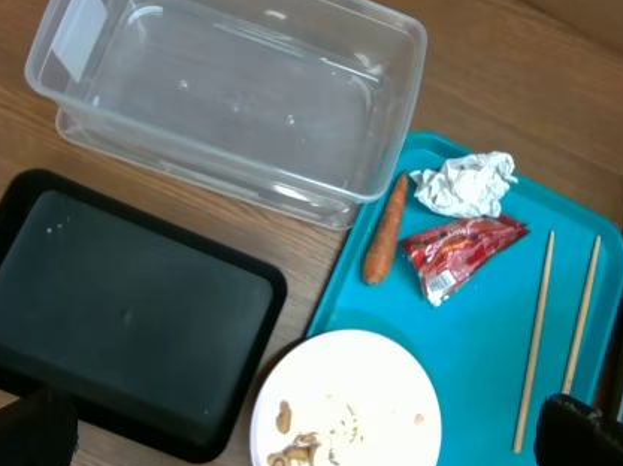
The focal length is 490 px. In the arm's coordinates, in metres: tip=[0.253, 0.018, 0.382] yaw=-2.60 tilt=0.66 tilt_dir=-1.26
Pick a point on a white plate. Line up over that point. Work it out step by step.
White plate: at (347, 368)
Where the gripper would land: (234, 349)
Error right in the picture ~ 0.110 m
Error up in the picture ~ -0.017 m
Picture right, in the arm's axes = (cos(yaw), sin(yaw)) = (cos(-2.60), sin(-2.60)) = (-0.857, -0.516)
Picture up, in the arm's axes = (-sin(yaw), cos(yaw)) = (0.516, -0.857)
Move = error right * picture right + error up * picture up = 0.110 * (-0.857, -0.516) + (-0.017) * (0.516, -0.857) = (-0.103, -0.042) m
Goal = tip + move = (0.253, 0.018) + (-0.103, -0.042) = (0.150, -0.024) m
Distance to move = sqrt((-0.103)**2 + (-0.042)**2) = 0.111 m
Lined up to begin with (within 0.02 m)? 0.111 >= 0.02, so no
